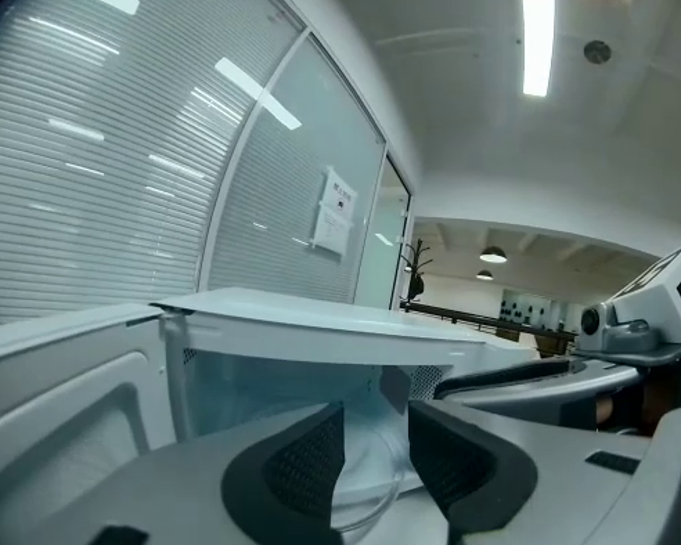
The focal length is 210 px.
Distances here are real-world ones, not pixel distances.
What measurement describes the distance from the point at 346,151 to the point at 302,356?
1392 millimetres

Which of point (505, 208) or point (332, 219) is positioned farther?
point (505, 208)

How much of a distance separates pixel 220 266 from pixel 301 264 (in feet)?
1.371

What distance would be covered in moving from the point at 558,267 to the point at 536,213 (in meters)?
2.564

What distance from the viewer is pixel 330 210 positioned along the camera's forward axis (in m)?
1.223

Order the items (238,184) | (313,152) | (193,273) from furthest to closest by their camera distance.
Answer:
(313,152)
(238,184)
(193,273)

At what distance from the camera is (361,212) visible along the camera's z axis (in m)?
1.503

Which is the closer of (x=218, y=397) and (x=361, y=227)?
(x=218, y=397)

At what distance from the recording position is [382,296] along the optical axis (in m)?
2.077

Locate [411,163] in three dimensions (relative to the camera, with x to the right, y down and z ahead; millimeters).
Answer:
(748, -1228, 2136)

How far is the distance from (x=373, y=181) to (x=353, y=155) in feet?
0.985

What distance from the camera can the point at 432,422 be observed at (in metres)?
0.062

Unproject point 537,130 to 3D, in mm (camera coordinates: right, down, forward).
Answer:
(2298, -1886, 1668)

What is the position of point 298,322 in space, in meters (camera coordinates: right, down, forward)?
(-0.035, 0.041, 0.170)

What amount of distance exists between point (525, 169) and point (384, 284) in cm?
218.4

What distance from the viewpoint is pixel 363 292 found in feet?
5.583

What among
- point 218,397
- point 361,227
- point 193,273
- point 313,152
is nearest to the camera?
point 218,397

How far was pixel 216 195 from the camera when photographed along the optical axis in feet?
2.340

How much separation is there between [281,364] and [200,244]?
540 mm

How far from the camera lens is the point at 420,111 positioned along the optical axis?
2150 mm

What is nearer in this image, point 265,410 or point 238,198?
point 265,410

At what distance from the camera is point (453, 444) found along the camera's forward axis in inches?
1.92

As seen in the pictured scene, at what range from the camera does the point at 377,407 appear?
0.357m
